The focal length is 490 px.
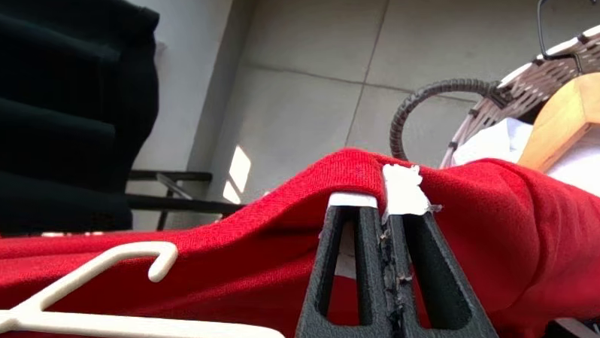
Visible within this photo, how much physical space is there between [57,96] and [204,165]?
1021 mm

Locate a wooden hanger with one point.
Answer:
[583,111]

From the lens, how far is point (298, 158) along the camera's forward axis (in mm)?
1279

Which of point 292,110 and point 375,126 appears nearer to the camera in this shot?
point 375,126

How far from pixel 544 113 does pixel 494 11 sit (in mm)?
566

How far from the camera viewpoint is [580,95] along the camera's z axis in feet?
1.294

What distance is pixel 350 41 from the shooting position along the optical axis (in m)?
1.225

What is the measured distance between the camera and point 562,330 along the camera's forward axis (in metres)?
0.396

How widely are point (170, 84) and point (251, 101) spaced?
24.4 cm

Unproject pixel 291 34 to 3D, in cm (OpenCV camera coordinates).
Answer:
(-2.1, -38.6, 144.0)

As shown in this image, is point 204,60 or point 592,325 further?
point 204,60

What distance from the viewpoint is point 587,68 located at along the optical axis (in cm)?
42.3

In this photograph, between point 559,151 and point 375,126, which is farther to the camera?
point 375,126

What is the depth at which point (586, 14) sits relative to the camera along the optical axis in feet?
2.518

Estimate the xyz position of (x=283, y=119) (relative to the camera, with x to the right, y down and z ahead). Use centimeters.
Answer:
(-4.1, -13.6, 137.4)

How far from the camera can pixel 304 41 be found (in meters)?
1.377

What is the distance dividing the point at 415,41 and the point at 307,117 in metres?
0.359

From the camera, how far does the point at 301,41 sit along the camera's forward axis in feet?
4.557
